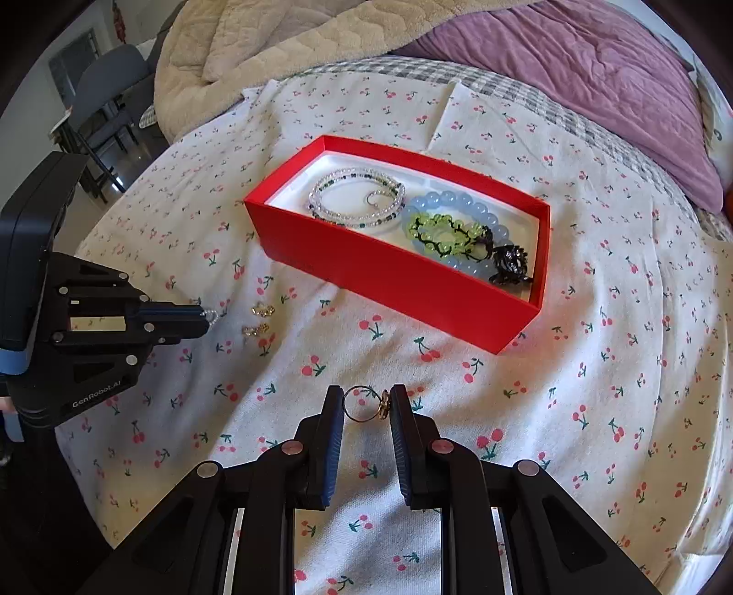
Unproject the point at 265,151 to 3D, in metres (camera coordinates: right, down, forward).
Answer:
(-0.116, -0.192, 0.260)

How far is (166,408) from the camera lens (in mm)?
152

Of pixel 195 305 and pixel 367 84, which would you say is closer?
pixel 195 305

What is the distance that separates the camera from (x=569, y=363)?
5.60 inches

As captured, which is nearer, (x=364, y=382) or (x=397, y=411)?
(x=397, y=411)

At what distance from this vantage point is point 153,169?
1.078 feet

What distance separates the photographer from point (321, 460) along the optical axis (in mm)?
75

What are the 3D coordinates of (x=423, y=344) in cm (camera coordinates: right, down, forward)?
(3.3, 1.3, 16.4)

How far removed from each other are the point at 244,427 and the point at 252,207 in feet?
0.436

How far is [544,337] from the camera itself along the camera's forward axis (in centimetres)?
15.8

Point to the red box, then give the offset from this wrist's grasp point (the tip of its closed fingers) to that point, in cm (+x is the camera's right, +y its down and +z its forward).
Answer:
(390, 270), offset (1.0, -6.3, 1.6)

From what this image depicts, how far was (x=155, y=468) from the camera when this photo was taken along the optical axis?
13.3 cm

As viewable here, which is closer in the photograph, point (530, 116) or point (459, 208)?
point (459, 208)

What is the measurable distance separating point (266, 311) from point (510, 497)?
0.173 meters

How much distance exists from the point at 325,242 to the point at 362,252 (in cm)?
2.4

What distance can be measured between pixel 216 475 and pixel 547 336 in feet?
0.618

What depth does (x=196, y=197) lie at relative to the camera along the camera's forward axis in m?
0.247

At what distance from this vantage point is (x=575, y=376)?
5.64 inches
